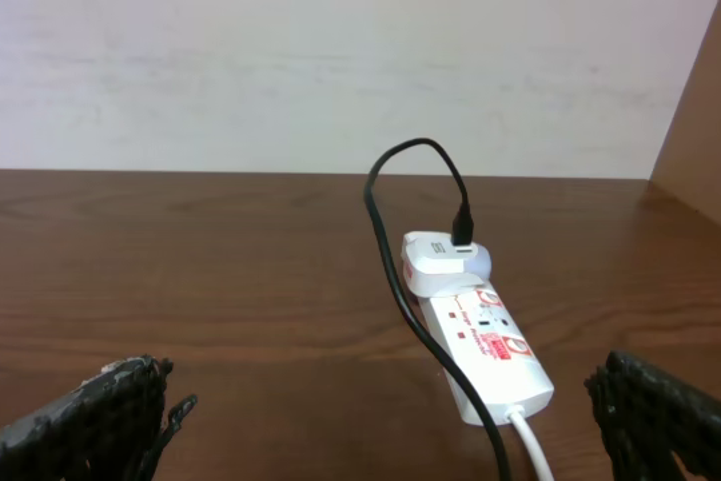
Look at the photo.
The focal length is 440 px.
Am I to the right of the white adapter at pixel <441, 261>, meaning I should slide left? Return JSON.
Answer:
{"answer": false}
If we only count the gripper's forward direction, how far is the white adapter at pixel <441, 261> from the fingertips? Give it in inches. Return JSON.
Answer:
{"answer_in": 9.4}
